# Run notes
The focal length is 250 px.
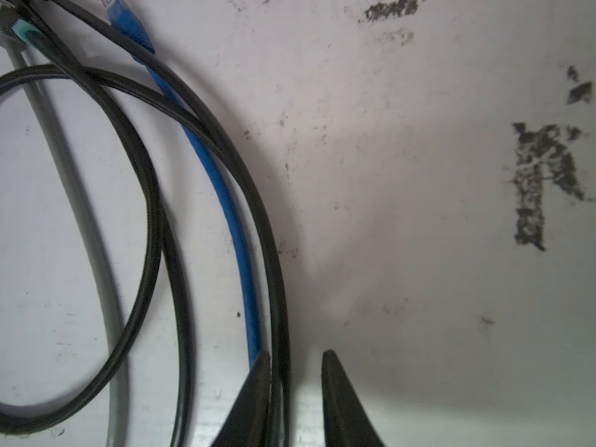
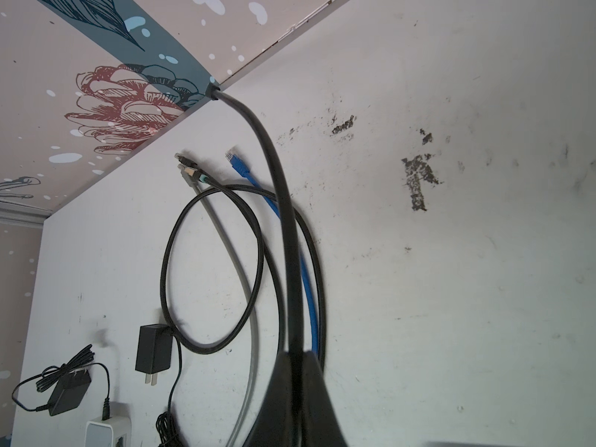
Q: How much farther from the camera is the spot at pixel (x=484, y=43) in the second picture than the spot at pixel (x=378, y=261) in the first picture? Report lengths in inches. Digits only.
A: 3.9
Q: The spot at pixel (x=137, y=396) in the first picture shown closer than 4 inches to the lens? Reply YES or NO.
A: NO
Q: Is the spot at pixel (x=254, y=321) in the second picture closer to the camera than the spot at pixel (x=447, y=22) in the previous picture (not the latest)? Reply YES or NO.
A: NO
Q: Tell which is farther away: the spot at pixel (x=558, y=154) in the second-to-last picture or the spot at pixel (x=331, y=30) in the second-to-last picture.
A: spot at pixel (x=331, y=30) in the second-to-last picture
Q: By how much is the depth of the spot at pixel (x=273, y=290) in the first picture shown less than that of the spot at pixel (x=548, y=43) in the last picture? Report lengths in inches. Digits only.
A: 3.1
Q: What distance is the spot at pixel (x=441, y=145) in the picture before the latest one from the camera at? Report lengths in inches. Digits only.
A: 4.2
